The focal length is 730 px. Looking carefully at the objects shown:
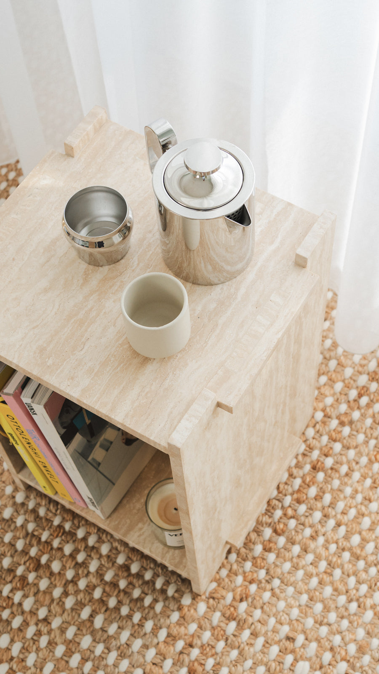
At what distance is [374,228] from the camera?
105cm

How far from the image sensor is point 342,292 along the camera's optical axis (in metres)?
1.21

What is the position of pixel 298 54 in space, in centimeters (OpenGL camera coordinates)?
(15, 39, -101)

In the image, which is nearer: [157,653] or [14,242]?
[14,242]

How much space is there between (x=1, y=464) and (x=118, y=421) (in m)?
0.56

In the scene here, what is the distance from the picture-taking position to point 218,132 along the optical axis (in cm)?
121

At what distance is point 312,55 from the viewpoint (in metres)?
1.00

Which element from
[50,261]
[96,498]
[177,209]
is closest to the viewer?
[177,209]

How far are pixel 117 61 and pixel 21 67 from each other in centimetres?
18

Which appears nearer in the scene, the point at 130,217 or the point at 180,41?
the point at 130,217

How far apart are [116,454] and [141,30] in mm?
644

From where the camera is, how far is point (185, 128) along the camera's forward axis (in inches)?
48.8

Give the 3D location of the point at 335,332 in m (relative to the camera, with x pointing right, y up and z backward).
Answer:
(0.26, 0.01, -1.30)

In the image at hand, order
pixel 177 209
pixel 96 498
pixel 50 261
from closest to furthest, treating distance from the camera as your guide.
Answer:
pixel 177 209
pixel 50 261
pixel 96 498

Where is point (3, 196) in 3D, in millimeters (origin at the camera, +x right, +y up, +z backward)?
(-393, 296, -1530)

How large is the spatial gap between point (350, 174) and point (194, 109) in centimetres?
28

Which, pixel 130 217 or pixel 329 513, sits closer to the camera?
pixel 130 217

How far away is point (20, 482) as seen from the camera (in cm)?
121

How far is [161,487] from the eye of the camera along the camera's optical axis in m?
1.11

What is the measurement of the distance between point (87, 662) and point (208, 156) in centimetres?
76

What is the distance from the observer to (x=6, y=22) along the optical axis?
1196 millimetres

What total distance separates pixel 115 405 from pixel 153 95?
2.09ft

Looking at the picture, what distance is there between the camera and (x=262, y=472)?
112 cm
